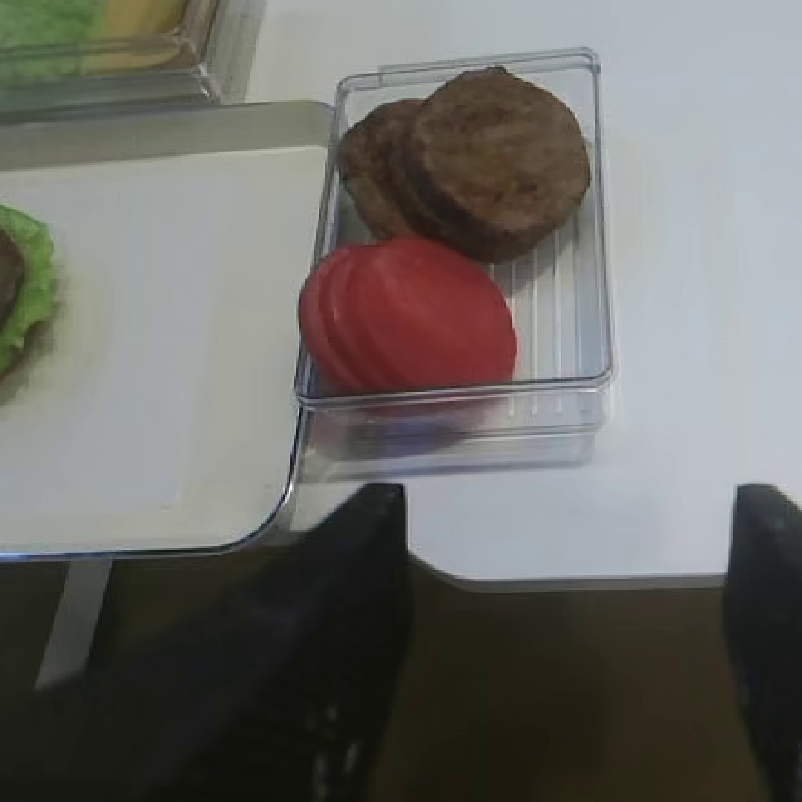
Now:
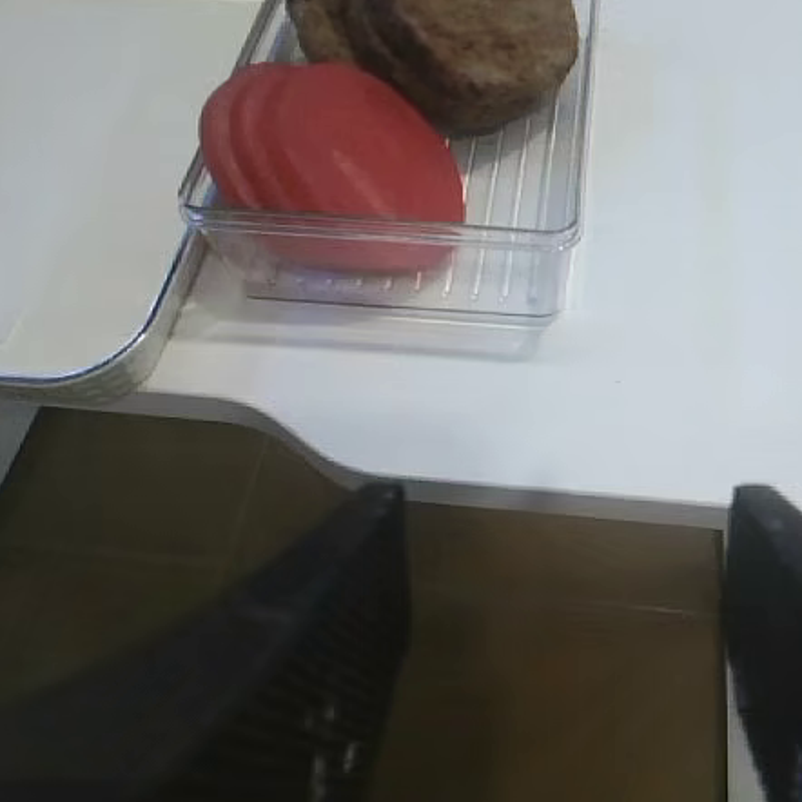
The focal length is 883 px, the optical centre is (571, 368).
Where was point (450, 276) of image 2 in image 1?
[512, 401]
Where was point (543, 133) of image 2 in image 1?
[570, 244]
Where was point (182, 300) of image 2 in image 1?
[302, 450]
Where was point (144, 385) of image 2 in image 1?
[287, 529]
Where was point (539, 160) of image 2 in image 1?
[571, 273]
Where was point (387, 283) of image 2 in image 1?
[463, 413]
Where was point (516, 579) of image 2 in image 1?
hidden
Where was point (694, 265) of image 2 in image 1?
[714, 354]
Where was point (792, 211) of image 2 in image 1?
[793, 289]
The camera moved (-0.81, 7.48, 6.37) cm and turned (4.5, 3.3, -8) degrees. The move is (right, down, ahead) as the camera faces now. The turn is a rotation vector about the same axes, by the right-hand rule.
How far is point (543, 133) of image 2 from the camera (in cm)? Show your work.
Match in image 1: (570, 244)
Lens distortion: small
Without the rotation = (570, 244) rotated by (-4.5, -3.3, 8) degrees = (532, 311)
Shift in y = 311 - 133 = 178 px
Pixels from centre = 311 - 368 = -57 px
Depth = (focal length · move down - pixels from centre · move ahead) / shift = (883 · 7.48 - (-57) · 6.37) / 178 = (6604.84 - (-363.09)) / 178 = 6967.93 / 178 = 39.1 cm
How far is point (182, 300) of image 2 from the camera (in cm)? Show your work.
Match in image 1: (302, 450)
Lens distortion: small
Without the rotation = (302, 450) rotated by (-4.5, -3.3, 8) degrees = (229, 480)
Shift in y = 480 - 300 = 180 px
Pixels from centre = 480 - 368 = 112 px
Depth = (focal length · move down - pixels from centre · move ahead) / shift = (883 · 7.48 - 112 · 6.37) / 180 = (6604.84 - 713.44) / 180 = 5891.4 / 180 = 32.7 cm
